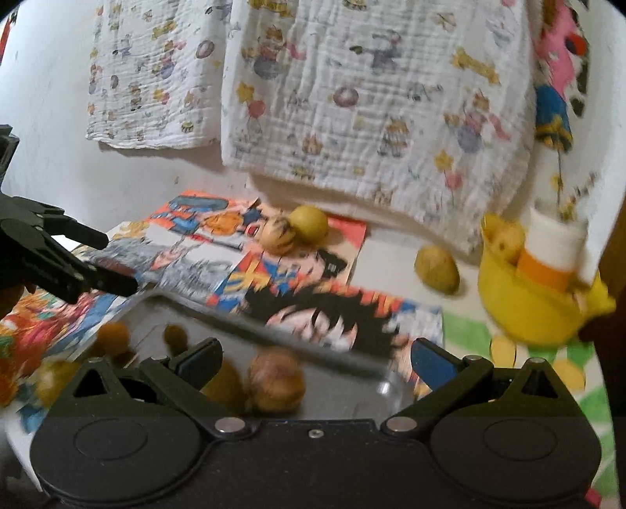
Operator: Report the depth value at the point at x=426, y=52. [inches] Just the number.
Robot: 11.4
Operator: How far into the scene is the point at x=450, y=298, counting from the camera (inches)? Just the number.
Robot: 14.5
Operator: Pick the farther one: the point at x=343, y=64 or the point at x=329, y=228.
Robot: point at x=329, y=228
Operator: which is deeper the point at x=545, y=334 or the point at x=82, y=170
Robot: point at x=82, y=170
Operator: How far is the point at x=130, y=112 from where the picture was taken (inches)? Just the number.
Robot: 19.5
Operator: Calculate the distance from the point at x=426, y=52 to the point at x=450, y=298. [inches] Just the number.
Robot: 13.4
